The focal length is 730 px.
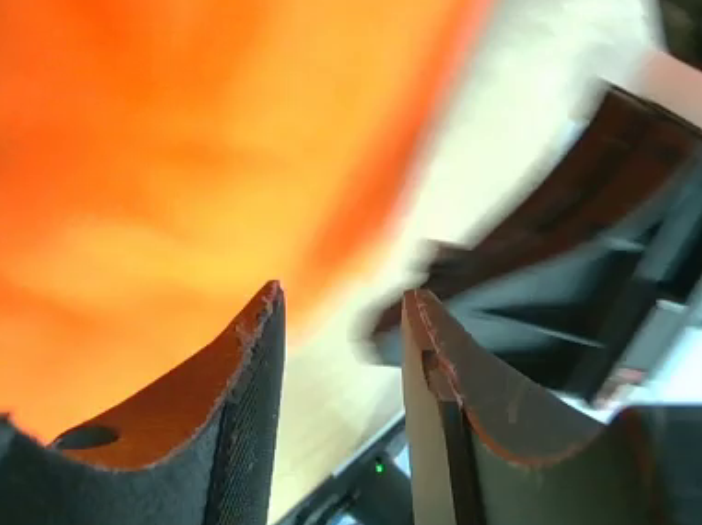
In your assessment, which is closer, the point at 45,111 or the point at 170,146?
the point at 45,111

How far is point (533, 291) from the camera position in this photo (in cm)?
23.6

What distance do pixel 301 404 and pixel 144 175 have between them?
273 mm

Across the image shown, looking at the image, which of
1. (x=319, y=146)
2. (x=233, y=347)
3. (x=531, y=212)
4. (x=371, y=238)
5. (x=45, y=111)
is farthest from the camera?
(x=371, y=238)

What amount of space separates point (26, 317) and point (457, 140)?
0.260m

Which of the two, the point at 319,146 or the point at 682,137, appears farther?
the point at 319,146

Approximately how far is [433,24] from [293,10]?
0.097m

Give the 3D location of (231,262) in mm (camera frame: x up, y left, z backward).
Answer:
(0, 45, -275)

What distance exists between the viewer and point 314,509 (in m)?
0.620

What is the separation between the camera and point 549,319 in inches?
9.74

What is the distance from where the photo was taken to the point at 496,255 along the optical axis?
23.5 centimetres

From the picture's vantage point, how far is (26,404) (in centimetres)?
22.5

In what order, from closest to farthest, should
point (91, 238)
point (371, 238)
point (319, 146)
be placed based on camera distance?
point (91, 238)
point (319, 146)
point (371, 238)

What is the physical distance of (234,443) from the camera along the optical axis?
79 millimetres

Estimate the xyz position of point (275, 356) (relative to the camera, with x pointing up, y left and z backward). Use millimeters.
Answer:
(-16, 13, -125)

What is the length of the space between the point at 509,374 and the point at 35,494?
0.223ft

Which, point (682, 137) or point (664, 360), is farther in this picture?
point (664, 360)

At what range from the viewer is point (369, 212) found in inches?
14.05

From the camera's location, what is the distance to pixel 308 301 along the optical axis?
0.360 meters

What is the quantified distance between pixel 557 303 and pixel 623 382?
0.036 metres

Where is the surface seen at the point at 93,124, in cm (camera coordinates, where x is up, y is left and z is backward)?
(3.4, 6.4, -17.7)

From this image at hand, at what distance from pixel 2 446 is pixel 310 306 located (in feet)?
1.093

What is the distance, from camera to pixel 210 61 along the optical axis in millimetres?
197
